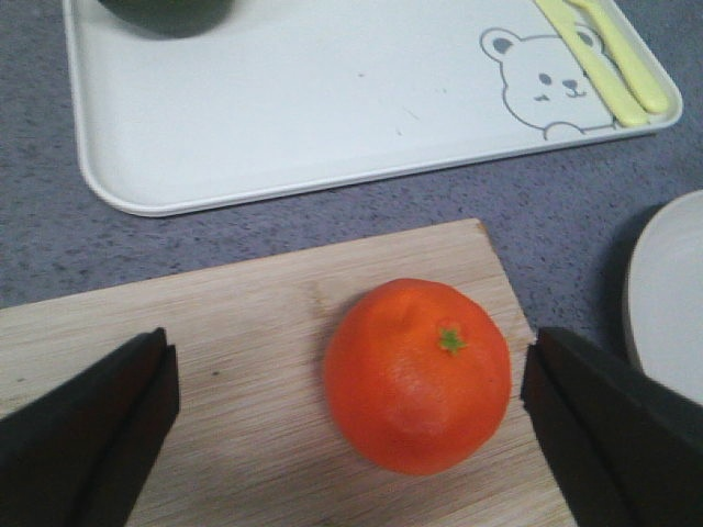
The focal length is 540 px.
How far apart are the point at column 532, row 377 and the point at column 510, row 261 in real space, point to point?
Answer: Roughly 19.9 centimetres in a straight line.
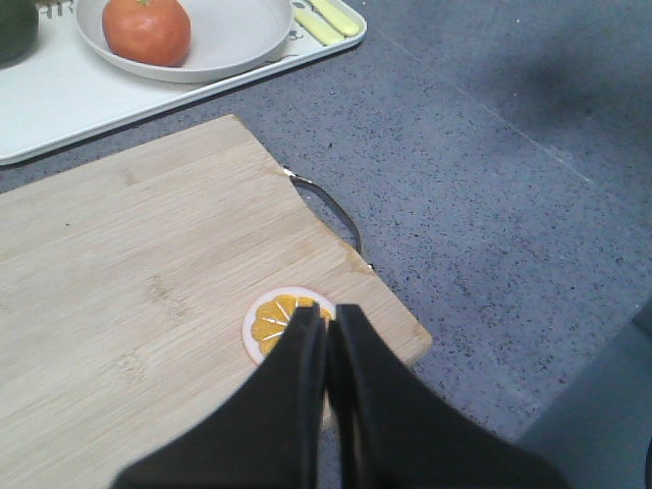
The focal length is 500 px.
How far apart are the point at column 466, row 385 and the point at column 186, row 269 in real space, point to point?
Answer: Roughly 18.1 centimetres in a straight line.
